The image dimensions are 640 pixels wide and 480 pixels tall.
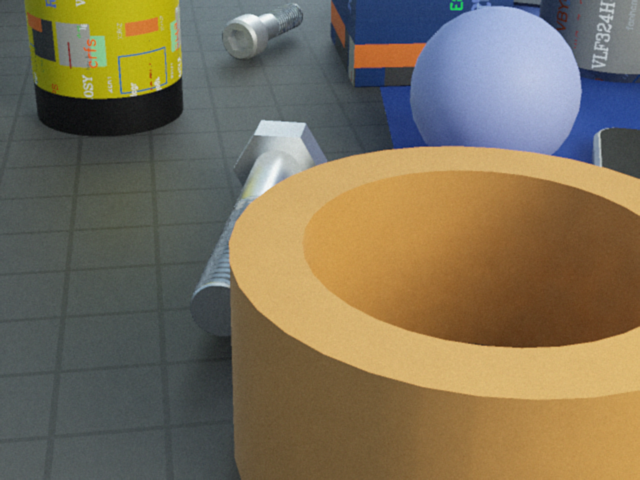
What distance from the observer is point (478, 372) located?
6.81 inches

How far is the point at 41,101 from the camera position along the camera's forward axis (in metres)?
0.395

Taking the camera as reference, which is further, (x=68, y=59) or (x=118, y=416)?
(x=68, y=59)

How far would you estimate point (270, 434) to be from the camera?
0.198m

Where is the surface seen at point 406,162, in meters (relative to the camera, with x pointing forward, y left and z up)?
(0.251, -0.021, 0.019)

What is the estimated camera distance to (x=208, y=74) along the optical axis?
1.495 feet

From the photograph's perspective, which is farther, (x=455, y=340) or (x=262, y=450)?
(x=455, y=340)

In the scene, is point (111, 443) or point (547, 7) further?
point (547, 7)

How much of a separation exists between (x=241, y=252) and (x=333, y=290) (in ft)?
0.133

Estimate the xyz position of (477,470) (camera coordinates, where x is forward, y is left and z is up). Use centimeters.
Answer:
(17.4, -2.6, -3.8)

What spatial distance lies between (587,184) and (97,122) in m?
0.207

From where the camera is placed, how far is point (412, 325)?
0.265 m

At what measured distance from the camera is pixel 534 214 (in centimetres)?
24.8

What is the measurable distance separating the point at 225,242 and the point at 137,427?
0.194 feet

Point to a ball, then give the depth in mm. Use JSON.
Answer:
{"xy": [496, 83], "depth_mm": 326}

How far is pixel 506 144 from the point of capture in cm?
33.3

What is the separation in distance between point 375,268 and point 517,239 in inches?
1.38

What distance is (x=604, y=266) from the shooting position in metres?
0.240
